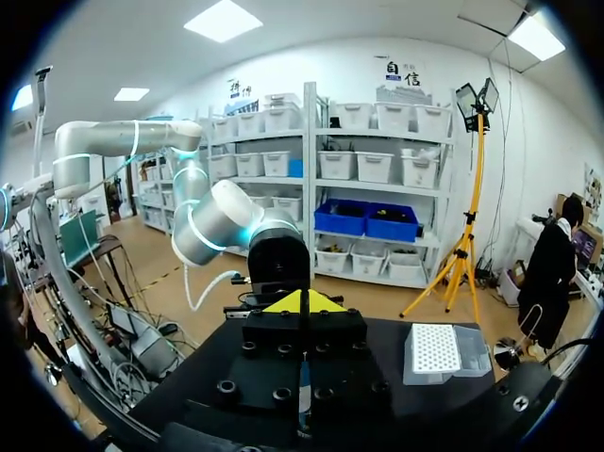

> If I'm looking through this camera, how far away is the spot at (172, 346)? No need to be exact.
841 mm
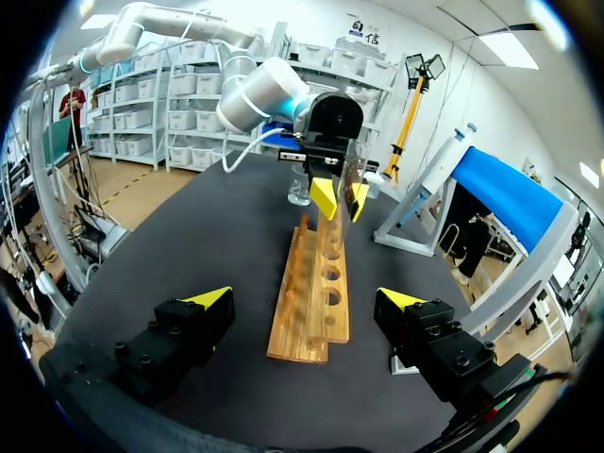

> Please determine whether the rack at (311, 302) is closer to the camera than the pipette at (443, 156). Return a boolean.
true
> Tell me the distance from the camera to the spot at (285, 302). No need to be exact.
221 mm
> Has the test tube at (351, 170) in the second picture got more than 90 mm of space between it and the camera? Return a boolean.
true
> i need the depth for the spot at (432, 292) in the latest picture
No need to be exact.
314 mm
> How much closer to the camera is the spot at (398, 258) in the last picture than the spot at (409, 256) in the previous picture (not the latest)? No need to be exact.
1303 mm
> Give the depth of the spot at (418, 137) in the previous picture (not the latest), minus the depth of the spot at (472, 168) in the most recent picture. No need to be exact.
987 mm
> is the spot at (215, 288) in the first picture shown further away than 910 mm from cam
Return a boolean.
true
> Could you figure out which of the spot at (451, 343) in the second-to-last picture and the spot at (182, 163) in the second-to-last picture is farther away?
the spot at (182, 163) in the second-to-last picture
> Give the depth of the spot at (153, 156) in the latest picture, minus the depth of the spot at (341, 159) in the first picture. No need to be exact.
538 mm
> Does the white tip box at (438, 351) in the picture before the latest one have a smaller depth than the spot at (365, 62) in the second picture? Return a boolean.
true
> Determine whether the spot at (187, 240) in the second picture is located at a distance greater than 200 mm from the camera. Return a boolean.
true
